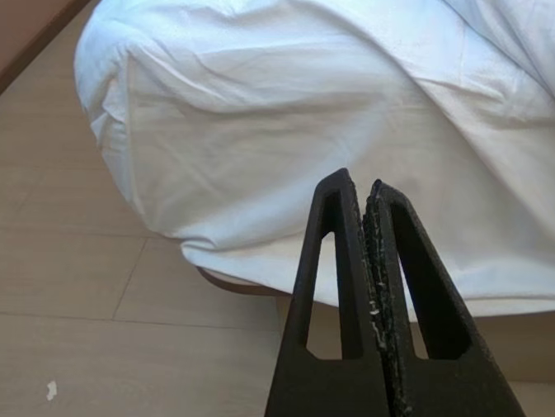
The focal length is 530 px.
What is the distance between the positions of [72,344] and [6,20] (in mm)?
1023

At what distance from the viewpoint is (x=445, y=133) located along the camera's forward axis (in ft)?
1.474

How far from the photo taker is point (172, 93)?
489mm

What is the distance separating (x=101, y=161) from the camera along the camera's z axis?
124.4cm

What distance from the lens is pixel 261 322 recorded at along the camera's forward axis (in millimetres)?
896

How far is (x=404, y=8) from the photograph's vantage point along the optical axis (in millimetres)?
442

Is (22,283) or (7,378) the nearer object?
(7,378)

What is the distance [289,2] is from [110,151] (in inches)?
9.16

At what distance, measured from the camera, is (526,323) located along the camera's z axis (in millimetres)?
678

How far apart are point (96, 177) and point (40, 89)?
44.5cm

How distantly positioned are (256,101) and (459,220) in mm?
224

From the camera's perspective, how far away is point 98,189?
3.848 ft

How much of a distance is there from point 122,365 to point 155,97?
0.521 metres

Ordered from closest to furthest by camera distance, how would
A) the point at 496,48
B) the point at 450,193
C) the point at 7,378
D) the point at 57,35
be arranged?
the point at 496,48, the point at 450,193, the point at 7,378, the point at 57,35

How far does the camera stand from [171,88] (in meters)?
0.486

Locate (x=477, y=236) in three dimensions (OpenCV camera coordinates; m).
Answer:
(0.198, 0.028, 0.512)

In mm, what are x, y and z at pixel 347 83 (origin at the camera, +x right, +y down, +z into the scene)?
(60, -105, 449)

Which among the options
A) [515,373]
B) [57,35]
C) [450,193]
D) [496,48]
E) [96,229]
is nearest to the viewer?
[496,48]

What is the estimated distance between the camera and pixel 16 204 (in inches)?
45.57

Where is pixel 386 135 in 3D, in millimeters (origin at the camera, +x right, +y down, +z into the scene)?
(96, -64, 461)

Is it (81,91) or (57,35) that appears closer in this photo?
(81,91)

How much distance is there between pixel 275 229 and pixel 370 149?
13.3 cm

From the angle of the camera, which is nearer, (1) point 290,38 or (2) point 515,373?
(1) point 290,38
